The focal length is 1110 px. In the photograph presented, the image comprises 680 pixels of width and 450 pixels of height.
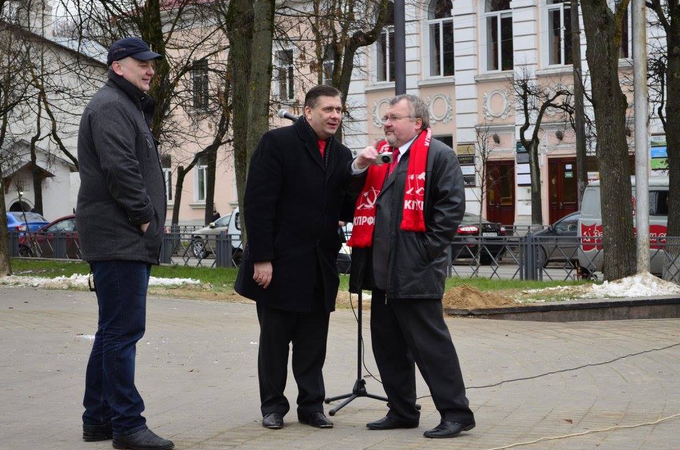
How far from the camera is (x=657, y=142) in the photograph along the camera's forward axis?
103 feet

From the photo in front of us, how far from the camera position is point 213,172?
39490mm

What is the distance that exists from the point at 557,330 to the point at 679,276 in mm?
6817

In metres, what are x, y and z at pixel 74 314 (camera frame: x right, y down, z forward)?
(-3.24, 1.09, 13.56)

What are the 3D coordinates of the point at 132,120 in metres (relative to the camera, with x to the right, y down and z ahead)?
(-1.07, -0.54, 5.73)

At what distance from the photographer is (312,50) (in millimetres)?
28861

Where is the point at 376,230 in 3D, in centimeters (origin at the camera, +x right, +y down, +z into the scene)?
(21, 3, 627)

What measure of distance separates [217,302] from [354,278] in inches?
376

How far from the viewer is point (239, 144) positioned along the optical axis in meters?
20.3

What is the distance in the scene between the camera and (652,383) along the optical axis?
26.1 feet

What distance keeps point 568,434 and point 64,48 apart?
33.0 meters

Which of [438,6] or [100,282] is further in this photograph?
[438,6]

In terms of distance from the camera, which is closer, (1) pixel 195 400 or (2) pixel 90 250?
(2) pixel 90 250

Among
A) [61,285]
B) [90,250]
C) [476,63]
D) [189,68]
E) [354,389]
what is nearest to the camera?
[90,250]

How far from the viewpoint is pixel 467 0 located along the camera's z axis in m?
38.0

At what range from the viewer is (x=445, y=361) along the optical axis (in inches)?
240

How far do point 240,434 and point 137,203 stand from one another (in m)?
1.44

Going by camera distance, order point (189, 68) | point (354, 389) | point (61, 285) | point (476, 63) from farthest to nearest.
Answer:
point (476, 63) > point (189, 68) > point (61, 285) > point (354, 389)

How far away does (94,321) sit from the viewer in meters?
12.6

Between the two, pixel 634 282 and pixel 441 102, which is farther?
pixel 441 102

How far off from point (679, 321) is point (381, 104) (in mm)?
27780

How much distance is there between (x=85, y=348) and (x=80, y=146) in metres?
4.78

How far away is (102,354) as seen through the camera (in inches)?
231
